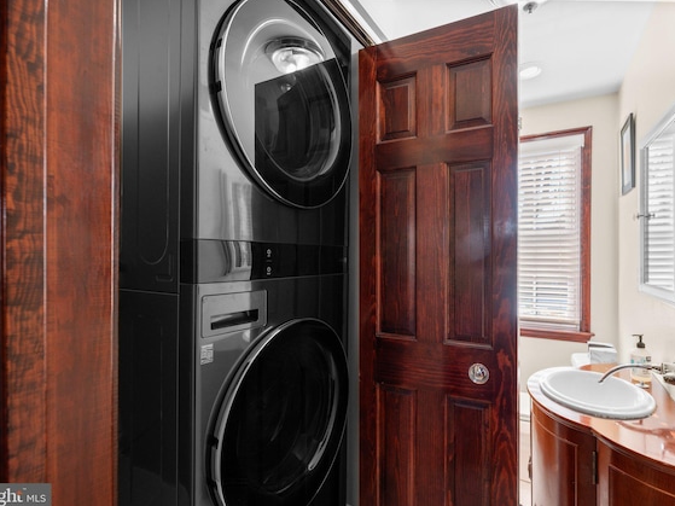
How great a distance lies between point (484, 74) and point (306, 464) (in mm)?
1414

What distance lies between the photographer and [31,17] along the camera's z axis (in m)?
0.45

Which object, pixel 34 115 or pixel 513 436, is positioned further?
pixel 513 436

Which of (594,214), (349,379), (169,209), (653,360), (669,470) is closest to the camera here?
(169,209)

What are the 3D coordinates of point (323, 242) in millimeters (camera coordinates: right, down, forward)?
(-49, -38, 1387)

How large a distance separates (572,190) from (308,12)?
2.58m

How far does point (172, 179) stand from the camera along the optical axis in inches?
37.0

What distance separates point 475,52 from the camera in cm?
131

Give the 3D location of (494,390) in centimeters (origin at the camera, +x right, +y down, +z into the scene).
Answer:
(52, 45, 127)

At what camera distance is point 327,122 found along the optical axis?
1.37 meters

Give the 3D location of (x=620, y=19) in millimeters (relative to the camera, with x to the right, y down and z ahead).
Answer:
(1494, -1232, 2020)

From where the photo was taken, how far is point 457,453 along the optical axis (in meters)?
1.35

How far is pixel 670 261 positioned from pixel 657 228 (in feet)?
0.85

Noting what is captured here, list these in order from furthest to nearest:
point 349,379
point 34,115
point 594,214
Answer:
1. point 594,214
2. point 349,379
3. point 34,115

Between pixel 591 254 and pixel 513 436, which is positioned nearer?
pixel 513 436

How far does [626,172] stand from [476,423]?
82.5 inches

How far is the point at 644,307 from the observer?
84.5 inches

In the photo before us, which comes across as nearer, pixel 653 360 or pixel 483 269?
pixel 483 269

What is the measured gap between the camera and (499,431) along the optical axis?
1.27m

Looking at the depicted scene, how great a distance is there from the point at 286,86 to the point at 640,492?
5.53 feet

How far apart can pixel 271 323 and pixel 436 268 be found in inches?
24.0

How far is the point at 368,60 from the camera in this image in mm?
1508

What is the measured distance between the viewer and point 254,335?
1.08m
